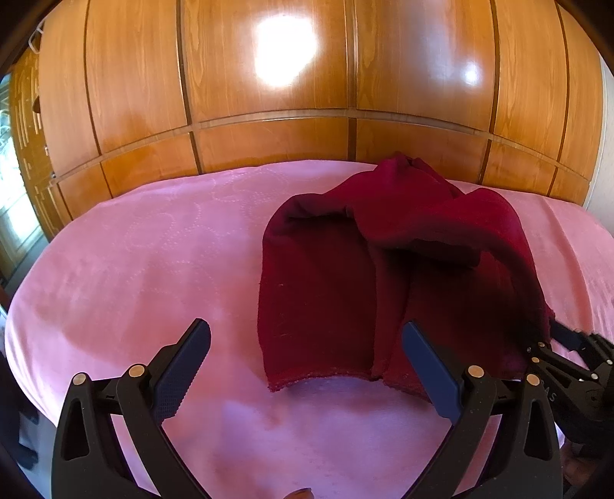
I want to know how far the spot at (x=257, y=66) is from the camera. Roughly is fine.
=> Maybe 41 centimetres.
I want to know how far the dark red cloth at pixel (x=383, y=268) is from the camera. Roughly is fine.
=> Maybe 23 centimetres.
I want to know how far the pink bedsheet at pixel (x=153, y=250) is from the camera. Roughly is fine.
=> Maybe 32 centimetres.
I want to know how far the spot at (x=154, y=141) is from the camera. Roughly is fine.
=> Maybe 50 centimetres.
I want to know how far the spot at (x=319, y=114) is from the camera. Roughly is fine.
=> Maybe 49 centimetres.
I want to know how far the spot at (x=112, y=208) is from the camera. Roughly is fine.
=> Maybe 45 centimetres.
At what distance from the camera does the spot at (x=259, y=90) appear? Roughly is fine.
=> Close to 45 centimetres.
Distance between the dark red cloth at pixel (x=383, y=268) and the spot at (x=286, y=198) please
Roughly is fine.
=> Around 24 centimetres.
